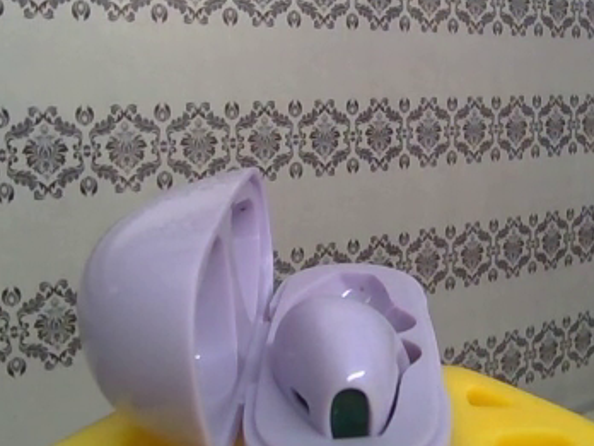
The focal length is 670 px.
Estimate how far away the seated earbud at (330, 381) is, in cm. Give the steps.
Physical span ≈ 1.3 cm
Endpoints: (315, 427), (357, 301)
Span in pixels = sqrt((357 - 315)^2 + (427 - 301)^2) = 133 px
Distance = focal length * physical span / span in pixels = 670 * 1.3 / 133 = 6.5 cm
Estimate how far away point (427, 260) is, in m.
0.695
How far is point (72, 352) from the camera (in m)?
0.529
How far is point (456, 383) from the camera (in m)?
0.081
